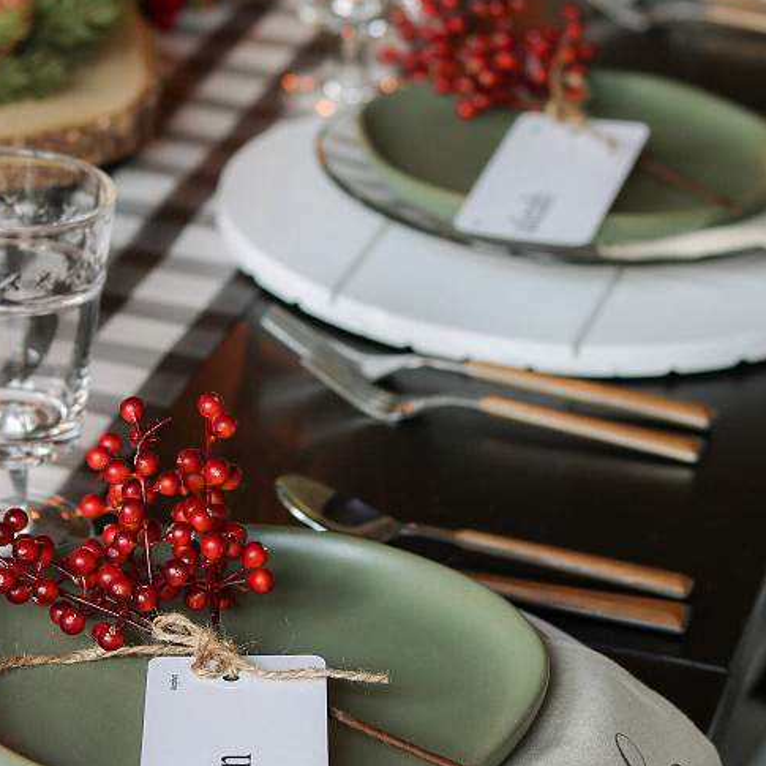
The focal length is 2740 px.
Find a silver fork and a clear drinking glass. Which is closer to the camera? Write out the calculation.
Silver fork: pixel (488, 371), depth ≈ 119.6 cm
Clear drinking glass: pixel (7, 318), depth ≈ 105.6 cm
Compare the depths: 105.6 < 119.6
Answer: clear drinking glass
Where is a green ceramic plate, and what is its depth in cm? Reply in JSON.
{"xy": [305, 613], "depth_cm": 96.4}
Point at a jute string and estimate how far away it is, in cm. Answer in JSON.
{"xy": [185, 645], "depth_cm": 91.8}
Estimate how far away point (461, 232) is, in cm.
125.1
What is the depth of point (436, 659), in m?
0.943
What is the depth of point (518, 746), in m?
0.910
